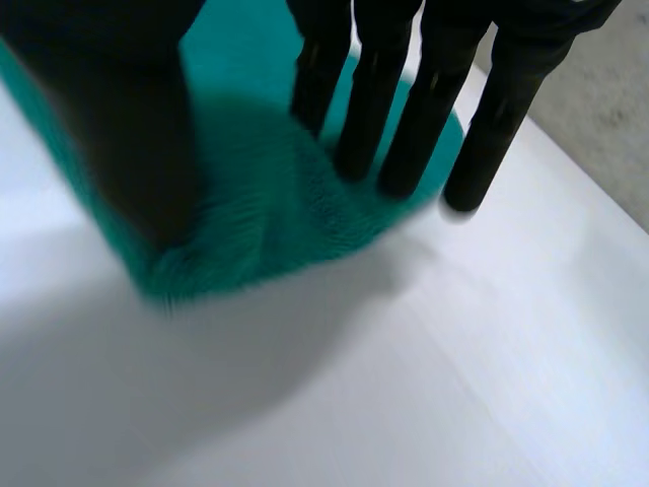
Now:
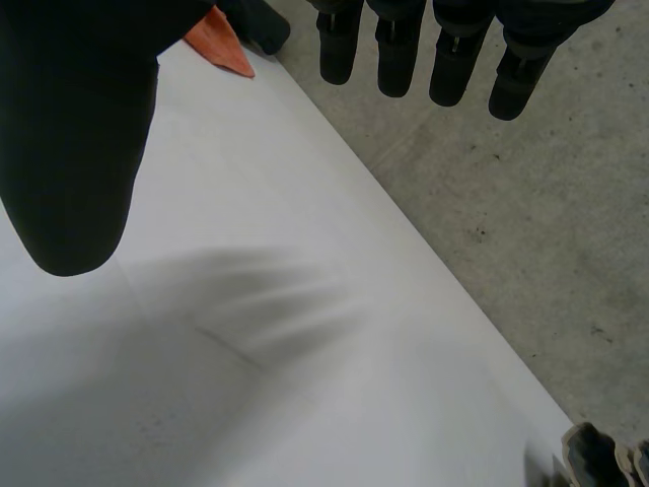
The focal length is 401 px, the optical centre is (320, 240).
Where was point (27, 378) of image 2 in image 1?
[285, 295]
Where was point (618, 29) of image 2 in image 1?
out of view
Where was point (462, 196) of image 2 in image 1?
[595, 87]
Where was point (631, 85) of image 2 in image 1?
out of view
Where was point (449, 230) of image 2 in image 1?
[578, 130]
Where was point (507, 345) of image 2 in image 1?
out of view
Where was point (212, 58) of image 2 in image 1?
out of view
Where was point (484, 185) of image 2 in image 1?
[624, 69]
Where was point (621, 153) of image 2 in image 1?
out of view
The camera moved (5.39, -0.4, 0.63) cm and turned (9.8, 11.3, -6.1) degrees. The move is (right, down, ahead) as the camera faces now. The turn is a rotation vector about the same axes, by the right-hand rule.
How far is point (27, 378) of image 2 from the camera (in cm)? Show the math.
In image 1: (285, 295)
Lens distortion: small
Corrected for the turn = (285, 295) rotated by (-9.8, -11.3, 6.1) degrees = (190, 362)
Shift in x = 190 - 27 = 163 px
Pixels from centre = 190 - 320 = -130 px
Depth = (focal length * move right - pixels from centre * move ahead) / shift = (401 * 5.39 - (-130) * 0.63) / 163 = (2161.39 - (-81.9)) / 163 = 2243.29 / 163 = 13.8 cm
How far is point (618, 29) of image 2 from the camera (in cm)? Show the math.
In image 1: out of view, so can't triangulate
Estimated depth ~ 52.9 cm
